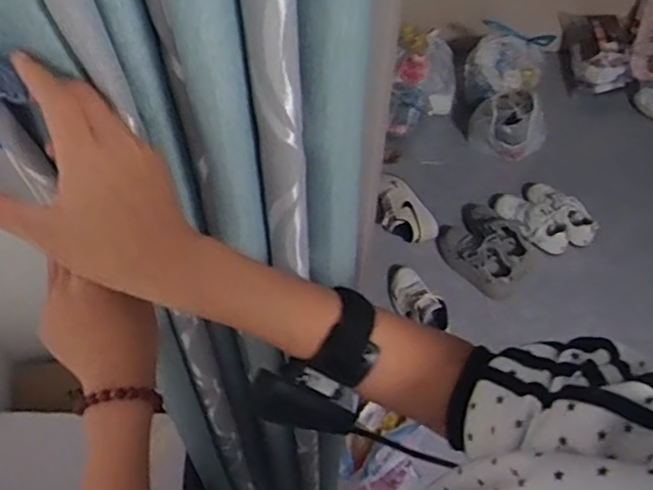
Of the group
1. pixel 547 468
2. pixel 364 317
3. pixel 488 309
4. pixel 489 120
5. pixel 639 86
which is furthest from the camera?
pixel 639 86

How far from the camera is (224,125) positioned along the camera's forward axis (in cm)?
36.2

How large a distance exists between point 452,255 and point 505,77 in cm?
63.1

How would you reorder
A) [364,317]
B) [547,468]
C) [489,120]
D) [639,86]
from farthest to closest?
[639,86]
[489,120]
[364,317]
[547,468]

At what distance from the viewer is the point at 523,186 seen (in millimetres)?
1898

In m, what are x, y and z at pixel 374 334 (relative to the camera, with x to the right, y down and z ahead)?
(0.030, 0.057, 0.387)

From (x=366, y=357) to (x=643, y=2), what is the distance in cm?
221.5

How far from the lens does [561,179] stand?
198.1 cm

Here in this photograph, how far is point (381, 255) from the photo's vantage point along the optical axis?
5.777ft

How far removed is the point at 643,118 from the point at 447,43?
72.5cm

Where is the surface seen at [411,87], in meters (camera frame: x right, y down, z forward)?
(0.274, -0.511, 1.977)

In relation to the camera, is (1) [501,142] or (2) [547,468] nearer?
(2) [547,468]

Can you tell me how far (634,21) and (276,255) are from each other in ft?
7.09

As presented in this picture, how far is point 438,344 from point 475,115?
1676mm

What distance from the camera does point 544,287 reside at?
169.4 cm

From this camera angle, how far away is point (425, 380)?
0.39m

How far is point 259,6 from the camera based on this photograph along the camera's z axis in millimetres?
302

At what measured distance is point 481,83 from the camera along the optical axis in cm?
196.4

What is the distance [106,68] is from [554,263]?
162.5 centimetres

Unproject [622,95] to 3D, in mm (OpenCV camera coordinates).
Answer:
(1006, -508, 2081)

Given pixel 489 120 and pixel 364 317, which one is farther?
pixel 489 120

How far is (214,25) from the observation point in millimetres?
312

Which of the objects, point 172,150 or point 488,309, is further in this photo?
point 488,309
